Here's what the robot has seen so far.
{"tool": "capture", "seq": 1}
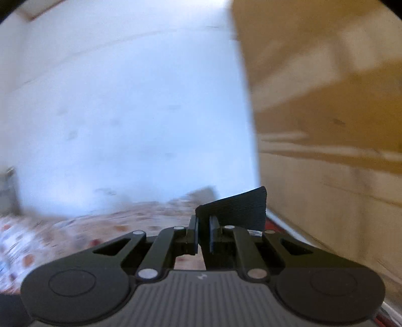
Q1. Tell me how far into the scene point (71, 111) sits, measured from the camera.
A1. About 45.0 in.

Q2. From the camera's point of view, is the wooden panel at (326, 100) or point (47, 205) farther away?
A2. Point (47, 205).

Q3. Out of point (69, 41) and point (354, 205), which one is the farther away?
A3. Point (69, 41).

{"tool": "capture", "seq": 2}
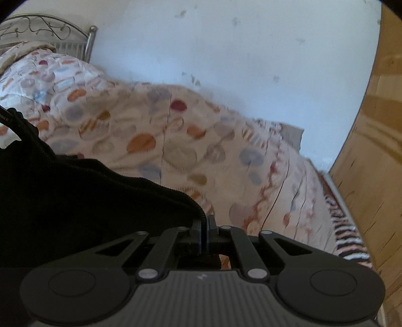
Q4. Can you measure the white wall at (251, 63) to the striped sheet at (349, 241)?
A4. About 44.1 in.

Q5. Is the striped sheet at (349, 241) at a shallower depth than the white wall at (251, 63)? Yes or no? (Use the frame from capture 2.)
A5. Yes.

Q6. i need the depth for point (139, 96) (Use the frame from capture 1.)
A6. About 47.1 in.

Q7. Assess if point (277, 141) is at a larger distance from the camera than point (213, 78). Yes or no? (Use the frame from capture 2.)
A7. No.

